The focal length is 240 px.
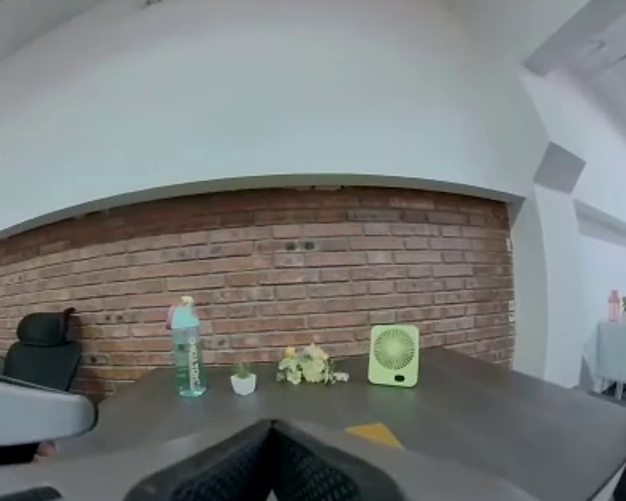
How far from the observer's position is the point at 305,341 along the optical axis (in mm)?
848

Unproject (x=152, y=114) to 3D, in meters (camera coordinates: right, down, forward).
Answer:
(-0.592, -0.563, 0.789)

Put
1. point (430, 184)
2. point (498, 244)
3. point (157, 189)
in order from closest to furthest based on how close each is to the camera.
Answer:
point (157, 189), point (430, 184), point (498, 244)

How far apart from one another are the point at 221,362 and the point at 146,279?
44.3 centimetres

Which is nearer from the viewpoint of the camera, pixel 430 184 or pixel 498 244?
pixel 430 184

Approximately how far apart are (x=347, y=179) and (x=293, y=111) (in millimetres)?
323

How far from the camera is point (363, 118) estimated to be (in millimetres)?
914

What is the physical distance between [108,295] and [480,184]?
162.0 cm

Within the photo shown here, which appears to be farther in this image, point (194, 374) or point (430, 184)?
point (430, 184)

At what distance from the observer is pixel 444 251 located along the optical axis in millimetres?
1014

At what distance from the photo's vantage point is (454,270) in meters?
1.006

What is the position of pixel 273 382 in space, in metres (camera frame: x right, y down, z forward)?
(-0.110, 0.381, 0.613)

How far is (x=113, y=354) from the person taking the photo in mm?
713

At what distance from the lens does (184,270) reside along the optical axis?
83.2 centimetres

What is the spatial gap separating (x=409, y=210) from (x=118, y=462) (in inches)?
46.87

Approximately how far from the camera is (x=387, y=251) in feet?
3.174

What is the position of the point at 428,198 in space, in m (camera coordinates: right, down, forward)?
(0.509, -0.239, 1.047)

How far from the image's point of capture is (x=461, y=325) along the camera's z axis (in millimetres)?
966

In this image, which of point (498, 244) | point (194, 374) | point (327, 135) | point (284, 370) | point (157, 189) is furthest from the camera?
point (498, 244)

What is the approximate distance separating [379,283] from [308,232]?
1.120 feet

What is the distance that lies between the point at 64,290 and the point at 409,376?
1.381 meters

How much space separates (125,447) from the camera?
0.810 feet

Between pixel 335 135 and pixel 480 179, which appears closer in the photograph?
pixel 335 135
